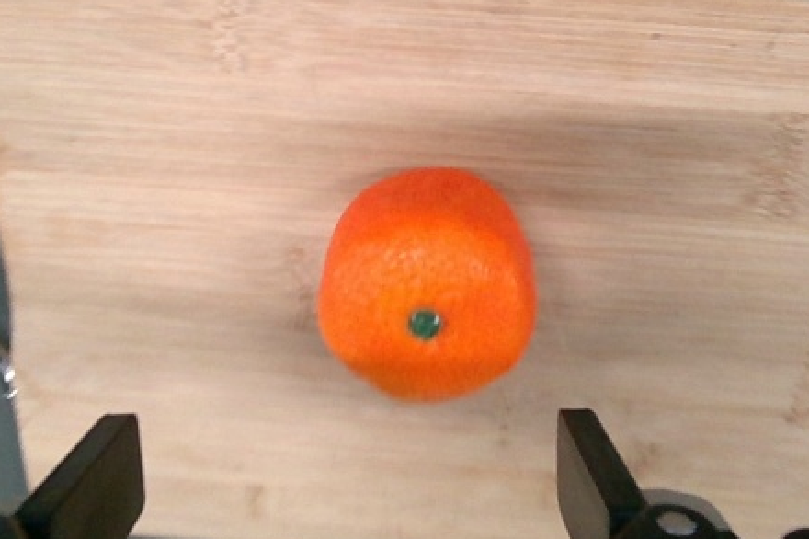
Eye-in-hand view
is the orange @ 427,284 on the gripper's right side
Write 1 for yes and 0 for no.
1
Range to the orange @ 427,284?
approx. 19.7 cm
